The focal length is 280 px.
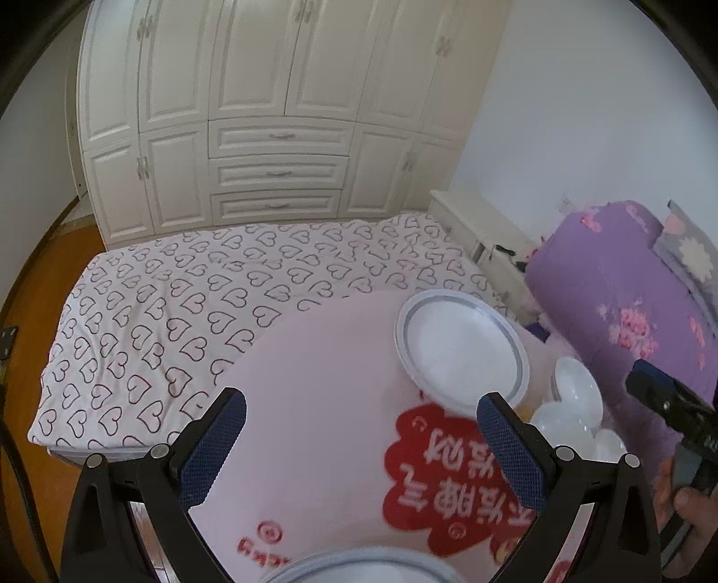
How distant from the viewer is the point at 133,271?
0.93 metres

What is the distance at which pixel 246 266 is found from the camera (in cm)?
104.2

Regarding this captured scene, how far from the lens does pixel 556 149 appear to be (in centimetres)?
104.7

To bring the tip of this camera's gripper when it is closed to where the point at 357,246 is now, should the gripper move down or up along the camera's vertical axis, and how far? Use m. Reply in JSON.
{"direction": "up", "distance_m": 0.302}

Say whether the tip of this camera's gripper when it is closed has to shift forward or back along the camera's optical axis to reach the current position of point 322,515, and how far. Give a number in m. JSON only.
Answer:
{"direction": "forward", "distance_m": 0.097}

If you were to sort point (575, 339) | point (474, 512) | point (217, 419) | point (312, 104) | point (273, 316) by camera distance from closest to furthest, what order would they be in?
point (217, 419) < point (474, 512) < point (575, 339) < point (273, 316) < point (312, 104)

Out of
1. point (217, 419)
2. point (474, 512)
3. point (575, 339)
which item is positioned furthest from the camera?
point (575, 339)

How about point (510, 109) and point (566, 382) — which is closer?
point (566, 382)

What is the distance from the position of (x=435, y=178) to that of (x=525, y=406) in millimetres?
1808

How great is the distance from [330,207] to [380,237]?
0.58 m

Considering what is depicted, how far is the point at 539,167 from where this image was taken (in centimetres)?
120.8

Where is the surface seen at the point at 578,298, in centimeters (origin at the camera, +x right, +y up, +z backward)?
(46.8, 1.9, -46.3)

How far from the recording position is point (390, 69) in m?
1.11

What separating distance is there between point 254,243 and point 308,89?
2.771 ft

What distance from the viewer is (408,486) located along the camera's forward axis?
0.26 meters

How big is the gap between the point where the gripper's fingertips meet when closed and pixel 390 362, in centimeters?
23.8

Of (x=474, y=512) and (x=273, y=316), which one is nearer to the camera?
(x=474, y=512)

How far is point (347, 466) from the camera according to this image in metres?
0.27

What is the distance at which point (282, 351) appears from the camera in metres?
0.35

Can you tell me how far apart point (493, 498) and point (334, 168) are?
65.60 inches

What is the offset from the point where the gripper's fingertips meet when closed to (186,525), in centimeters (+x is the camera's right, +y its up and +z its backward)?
(-3.6, -1.2, 9.1)

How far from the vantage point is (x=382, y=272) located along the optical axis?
3.758 ft

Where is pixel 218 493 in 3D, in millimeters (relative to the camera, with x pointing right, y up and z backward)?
(-137, -187, -221)

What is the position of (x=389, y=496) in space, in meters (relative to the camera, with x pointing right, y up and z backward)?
(0.037, -0.195, -0.250)

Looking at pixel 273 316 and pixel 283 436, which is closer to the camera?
pixel 283 436

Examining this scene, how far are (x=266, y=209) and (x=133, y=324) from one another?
107.6cm

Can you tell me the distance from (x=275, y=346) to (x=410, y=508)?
0.25 metres
